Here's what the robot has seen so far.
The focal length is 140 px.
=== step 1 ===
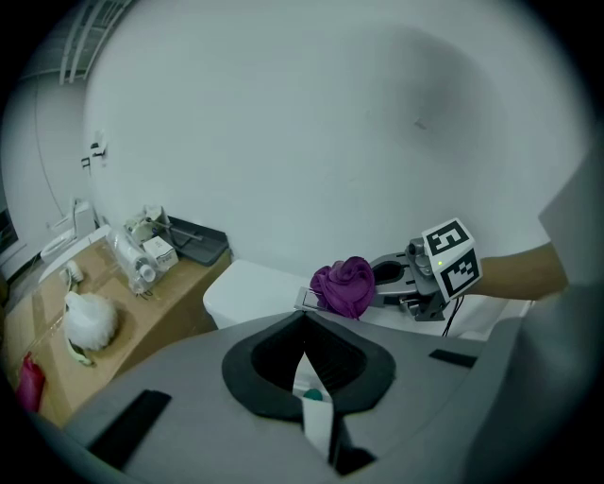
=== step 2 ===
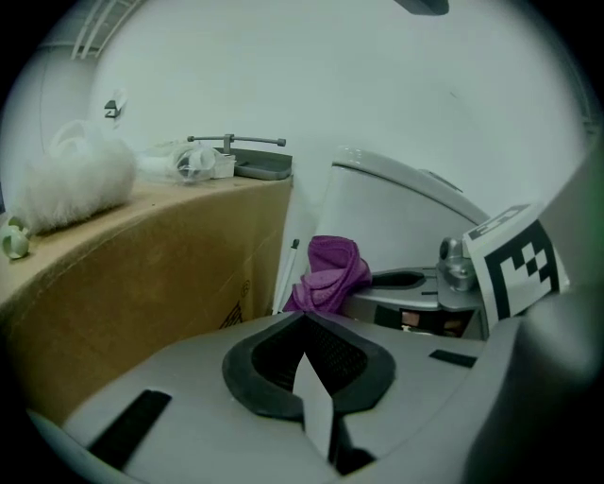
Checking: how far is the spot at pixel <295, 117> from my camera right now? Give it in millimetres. 303 mm
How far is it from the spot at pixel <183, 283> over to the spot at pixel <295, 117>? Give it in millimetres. 421 mm
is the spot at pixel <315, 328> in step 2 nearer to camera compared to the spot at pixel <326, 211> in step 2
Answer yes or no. yes
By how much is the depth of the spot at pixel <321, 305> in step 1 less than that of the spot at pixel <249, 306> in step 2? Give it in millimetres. 84 mm
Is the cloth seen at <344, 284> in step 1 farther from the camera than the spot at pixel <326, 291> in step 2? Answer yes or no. yes
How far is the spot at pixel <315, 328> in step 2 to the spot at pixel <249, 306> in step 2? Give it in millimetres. 255 mm
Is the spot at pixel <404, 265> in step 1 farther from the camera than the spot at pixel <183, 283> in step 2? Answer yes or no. yes
